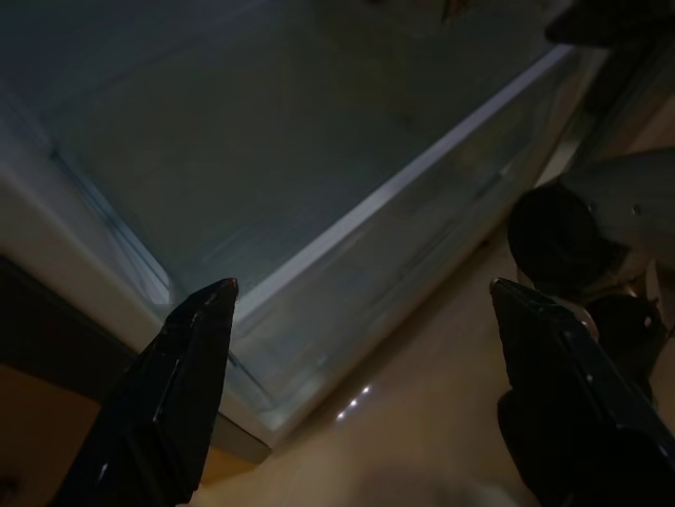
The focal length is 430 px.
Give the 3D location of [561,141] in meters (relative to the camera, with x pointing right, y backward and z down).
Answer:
(0.285, -0.557, -0.142)

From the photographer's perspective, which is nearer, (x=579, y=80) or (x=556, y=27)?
(x=556, y=27)

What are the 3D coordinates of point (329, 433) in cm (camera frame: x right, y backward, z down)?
(-1.7, -56.2, 24.0)

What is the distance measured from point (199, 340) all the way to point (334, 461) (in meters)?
0.524

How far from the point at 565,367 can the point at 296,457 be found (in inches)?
21.18

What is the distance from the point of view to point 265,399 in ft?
1.320

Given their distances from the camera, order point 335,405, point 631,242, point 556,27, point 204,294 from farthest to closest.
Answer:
point 335,405
point 631,242
point 556,27
point 204,294

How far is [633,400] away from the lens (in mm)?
67

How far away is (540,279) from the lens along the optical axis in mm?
346

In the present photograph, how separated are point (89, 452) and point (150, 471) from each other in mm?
11

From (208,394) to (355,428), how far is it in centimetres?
52.0

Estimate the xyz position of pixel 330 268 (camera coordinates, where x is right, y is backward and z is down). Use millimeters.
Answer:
(-9, -322, 14)

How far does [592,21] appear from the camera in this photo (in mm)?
175

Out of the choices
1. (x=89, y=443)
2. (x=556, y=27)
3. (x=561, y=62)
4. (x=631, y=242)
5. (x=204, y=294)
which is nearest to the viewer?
(x=89, y=443)

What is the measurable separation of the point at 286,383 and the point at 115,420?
37.3 cm

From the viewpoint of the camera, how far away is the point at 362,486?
1.722 feet

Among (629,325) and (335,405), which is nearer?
(629,325)

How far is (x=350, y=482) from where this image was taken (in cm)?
52.8

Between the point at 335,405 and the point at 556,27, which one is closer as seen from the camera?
the point at 556,27

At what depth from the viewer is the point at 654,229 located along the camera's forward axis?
263 millimetres

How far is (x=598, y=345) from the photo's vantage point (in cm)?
7.7

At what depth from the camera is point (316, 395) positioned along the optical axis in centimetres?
49.6

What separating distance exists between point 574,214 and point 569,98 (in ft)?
0.852
